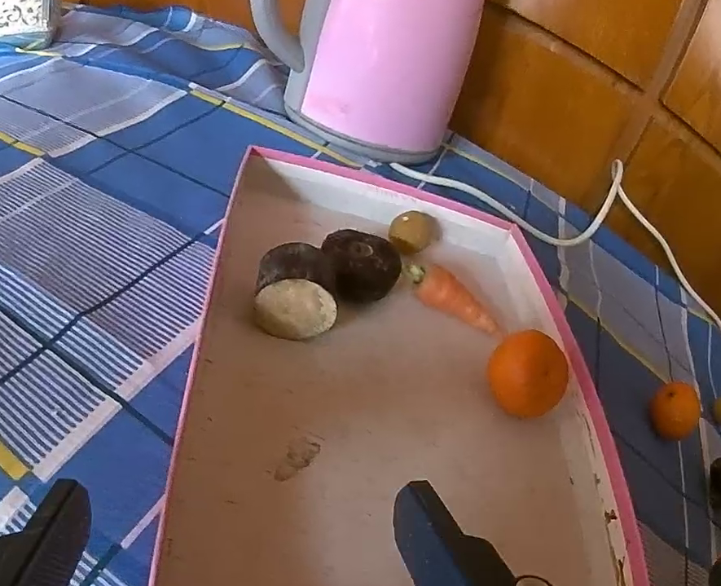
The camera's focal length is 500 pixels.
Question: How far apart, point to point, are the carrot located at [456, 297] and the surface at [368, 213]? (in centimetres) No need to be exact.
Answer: 9 cm

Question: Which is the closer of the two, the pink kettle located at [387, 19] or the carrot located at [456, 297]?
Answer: The carrot

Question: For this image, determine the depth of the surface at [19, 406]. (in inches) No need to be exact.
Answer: 6 in

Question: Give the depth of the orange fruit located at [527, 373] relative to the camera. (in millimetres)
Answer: 221 mm

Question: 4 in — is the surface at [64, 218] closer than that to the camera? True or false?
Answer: False

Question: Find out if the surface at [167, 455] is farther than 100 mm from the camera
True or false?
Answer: True

